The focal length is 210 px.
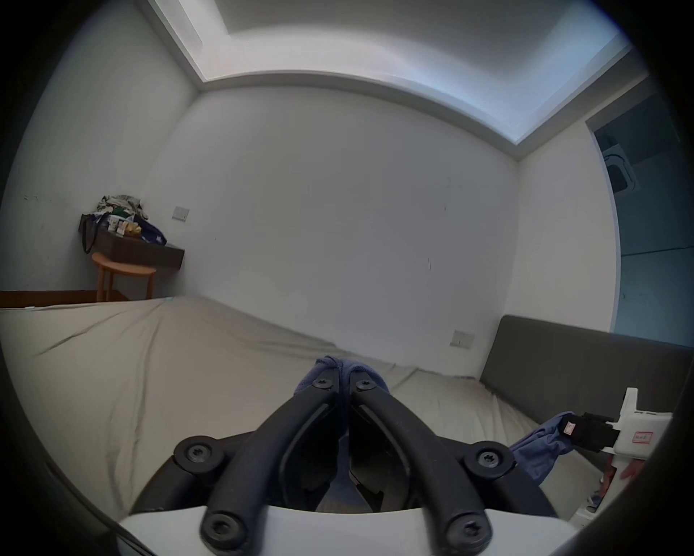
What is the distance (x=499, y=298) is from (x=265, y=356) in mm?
1451

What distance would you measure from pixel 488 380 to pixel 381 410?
145.1 cm

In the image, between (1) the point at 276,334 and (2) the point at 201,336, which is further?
(1) the point at 276,334

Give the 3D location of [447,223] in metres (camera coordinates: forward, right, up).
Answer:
(1.189, 0.640, 0.359)

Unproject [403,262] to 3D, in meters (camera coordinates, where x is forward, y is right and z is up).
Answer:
(1.185, 0.334, 0.098)

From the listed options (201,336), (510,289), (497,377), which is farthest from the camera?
(510,289)

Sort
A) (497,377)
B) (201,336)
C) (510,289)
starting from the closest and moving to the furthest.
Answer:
1. (201,336)
2. (497,377)
3. (510,289)

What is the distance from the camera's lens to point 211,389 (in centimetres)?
42.2

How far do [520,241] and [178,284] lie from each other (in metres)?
2.528

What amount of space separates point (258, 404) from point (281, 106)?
190.2cm

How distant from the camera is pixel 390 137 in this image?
1209mm

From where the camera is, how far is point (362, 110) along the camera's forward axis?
1.218 meters

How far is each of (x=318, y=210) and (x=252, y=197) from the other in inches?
18.23

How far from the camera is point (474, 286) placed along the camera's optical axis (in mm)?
1177

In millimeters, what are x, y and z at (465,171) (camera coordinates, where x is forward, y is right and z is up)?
(1201, 850, 776)

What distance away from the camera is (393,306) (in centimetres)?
117.8

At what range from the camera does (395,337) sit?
3.852ft

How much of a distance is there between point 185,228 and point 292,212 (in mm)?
856

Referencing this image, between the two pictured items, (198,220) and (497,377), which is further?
(198,220)

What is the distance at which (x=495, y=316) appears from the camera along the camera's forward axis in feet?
3.814

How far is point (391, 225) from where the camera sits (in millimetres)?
1190

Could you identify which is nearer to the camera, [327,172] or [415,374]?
[415,374]

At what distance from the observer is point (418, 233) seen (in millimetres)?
1189
